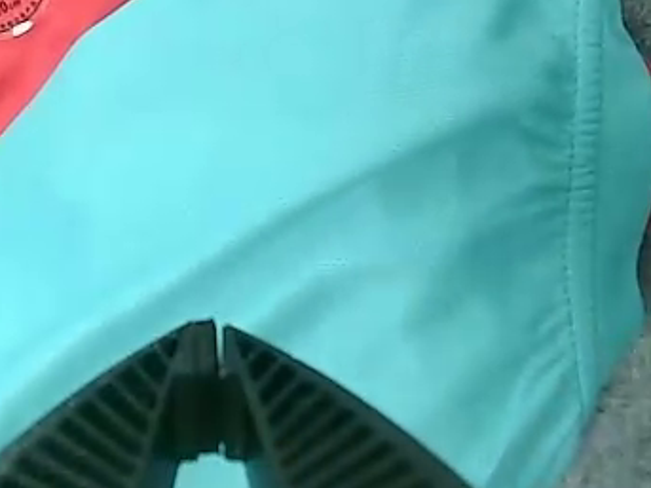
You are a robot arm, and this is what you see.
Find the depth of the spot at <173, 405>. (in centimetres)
around 11.6 cm
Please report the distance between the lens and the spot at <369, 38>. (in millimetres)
around 220 mm
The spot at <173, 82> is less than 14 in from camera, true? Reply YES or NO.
YES
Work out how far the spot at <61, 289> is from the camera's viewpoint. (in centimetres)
around 23.0 cm
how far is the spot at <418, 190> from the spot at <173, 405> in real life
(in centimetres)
around 11.6 cm
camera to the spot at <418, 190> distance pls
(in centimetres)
around 21.8 cm
